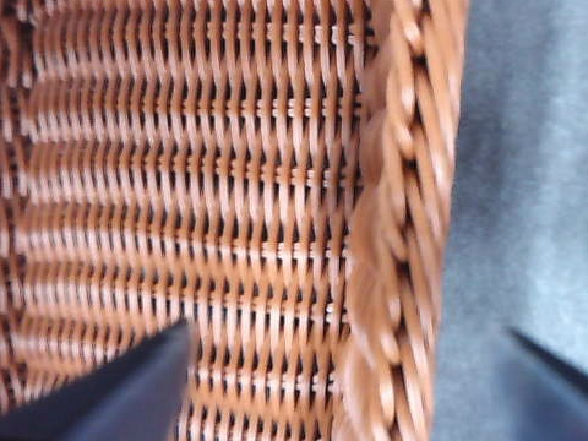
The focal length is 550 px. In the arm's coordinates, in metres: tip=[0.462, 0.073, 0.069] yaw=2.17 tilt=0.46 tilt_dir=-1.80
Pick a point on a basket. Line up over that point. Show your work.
Basket: pixel (203, 121)
Where the gripper would land: (358, 326)
Gap right in the picture ≈ -0.066 m
Gap up in the picture ≈ 0.058 m
Picture right, in the arm's axes = (cos(yaw), sin(yaw)) = (cos(2.17), sin(2.17)) = (-0.564, 0.826)
Picture up, in the arm's axes = (-sin(yaw), cos(yaw)) = (-0.826, -0.564)
Move = gap right · picture right + gap up · picture up = -0.066 · (-0.564, 0.826) + 0.058 · (-0.826, -0.564) = (-0.011, -0.087) m
New position = tip + move = (0.462, 0.073) + (-0.011, -0.087) = (0.451, -0.014) m
Length of the move = √((-0.011)² + (-0.087)²) = 0.088 m
Already lined up (within 0.02 m)? 0.088 ≥ 0.02, so no
